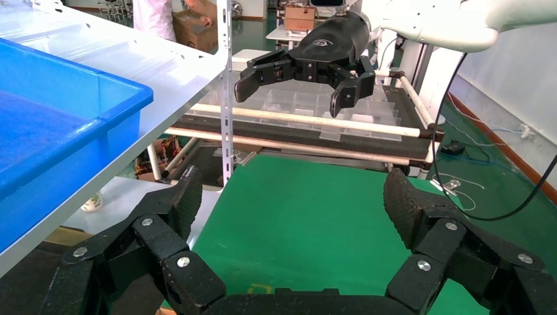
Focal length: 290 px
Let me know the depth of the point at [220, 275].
approx. 497mm
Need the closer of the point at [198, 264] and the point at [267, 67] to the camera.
the point at [198, 264]
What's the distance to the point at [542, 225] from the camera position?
approx. 1787mm
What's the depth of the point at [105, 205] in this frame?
approx. 774mm
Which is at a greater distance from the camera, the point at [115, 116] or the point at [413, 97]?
the point at [413, 97]
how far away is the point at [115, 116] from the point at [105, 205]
approx. 610mm
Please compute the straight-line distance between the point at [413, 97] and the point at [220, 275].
approx. 1009mm
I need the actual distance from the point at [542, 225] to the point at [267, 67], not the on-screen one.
approx. 2278mm
